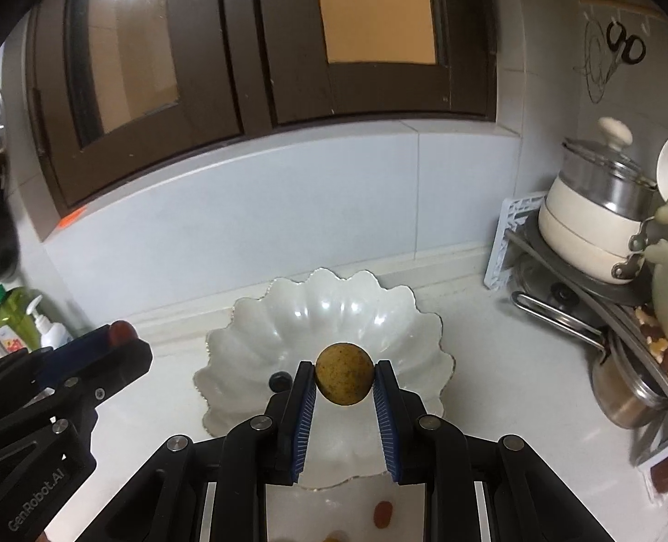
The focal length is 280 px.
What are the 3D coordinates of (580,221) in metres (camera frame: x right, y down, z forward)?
(0.281, -0.065, 0.231)

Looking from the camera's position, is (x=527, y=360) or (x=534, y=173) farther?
(x=534, y=173)

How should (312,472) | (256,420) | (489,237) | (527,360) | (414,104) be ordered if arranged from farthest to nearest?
(489,237)
(414,104)
(527,360)
(312,472)
(256,420)

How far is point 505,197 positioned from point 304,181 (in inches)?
12.85

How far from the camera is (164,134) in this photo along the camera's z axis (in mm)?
313

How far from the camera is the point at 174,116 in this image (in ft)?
0.996

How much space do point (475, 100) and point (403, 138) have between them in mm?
183

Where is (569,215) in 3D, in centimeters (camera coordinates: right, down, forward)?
(27.7, -7.3, 24.5)

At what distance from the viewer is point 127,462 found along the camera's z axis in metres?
0.242

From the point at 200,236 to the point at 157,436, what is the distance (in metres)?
0.281

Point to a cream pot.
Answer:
(589, 221)

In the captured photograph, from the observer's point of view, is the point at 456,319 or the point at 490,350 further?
the point at 456,319

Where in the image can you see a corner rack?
(620, 329)

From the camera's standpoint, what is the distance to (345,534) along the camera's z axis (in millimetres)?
185

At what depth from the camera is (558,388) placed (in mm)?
266

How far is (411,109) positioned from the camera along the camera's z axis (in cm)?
36.3

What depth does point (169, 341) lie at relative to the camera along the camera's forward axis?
1.367ft

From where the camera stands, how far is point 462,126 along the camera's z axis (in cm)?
35.4

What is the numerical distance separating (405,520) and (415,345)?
0.203 meters
